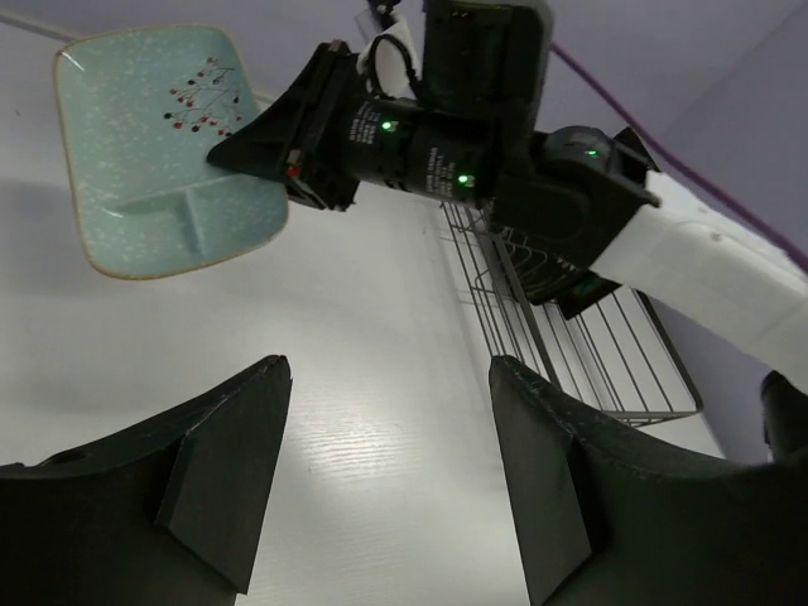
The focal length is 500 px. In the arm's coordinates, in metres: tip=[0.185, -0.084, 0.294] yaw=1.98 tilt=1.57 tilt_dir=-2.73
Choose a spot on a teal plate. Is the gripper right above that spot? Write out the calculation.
Teal plate: pixel (149, 97)
Spot straight below the gripper: (207, 558)
Error right in the picture: about -0.138 m
Error up in the picture: about 0.273 m
Picture right, in the arm's axes = (cos(yaw), sin(yaw)) = (cos(1.98), sin(1.98)) = (-0.398, 0.917)
Picture up, in the arm's axes = (-sin(yaw), cos(yaw)) = (-0.917, -0.398)
Move = error right * picture right + error up * picture up = -0.138 * (-0.398, 0.917) + 0.273 * (-0.917, -0.398) = (-0.195, -0.235) m
New position = tip + move = (0.185, -0.084) + (-0.195, -0.235) = (-0.010, -0.319) m
Length of the move = sqrt((-0.195)^2 + (-0.235)^2) = 0.305 m
Lined up (within 0.02 m)? 0.305 >= 0.02, so no
